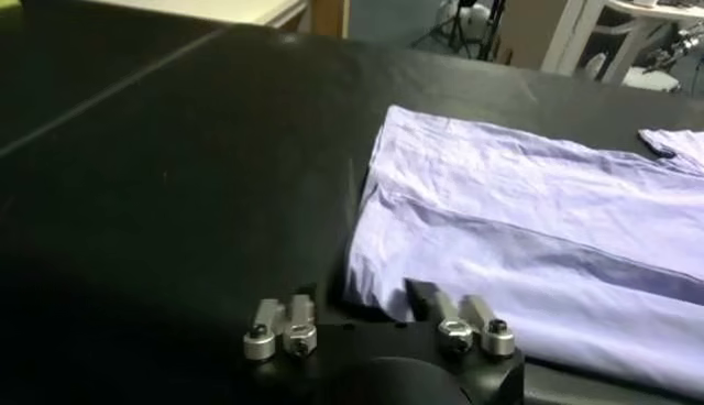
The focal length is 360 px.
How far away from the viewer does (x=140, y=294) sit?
22.9 cm

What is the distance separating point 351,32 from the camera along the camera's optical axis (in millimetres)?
3418

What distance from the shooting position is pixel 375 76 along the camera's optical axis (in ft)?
1.770

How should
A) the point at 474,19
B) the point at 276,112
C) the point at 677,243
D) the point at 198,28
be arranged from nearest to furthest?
the point at 677,243
the point at 276,112
the point at 198,28
the point at 474,19

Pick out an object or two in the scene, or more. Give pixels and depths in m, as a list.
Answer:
- shirt (527, 232): 0.278 m

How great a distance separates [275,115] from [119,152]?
16.4 centimetres

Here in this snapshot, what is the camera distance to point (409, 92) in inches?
19.95

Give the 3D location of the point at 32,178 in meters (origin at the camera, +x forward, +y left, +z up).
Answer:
(0.300, 0.268, 0.021)

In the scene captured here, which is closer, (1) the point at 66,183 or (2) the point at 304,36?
(1) the point at 66,183

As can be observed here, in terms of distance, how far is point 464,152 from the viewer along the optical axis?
0.387m

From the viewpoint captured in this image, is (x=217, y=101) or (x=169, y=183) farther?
(x=217, y=101)

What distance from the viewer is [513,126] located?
46.0cm

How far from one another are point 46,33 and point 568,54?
1391mm

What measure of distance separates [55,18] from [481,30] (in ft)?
11.664

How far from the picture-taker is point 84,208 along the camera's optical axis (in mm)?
280

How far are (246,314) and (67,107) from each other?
0.345m

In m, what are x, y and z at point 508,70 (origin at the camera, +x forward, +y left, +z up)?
(0.604, -0.263, 0.223)

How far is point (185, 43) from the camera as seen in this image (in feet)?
1.864
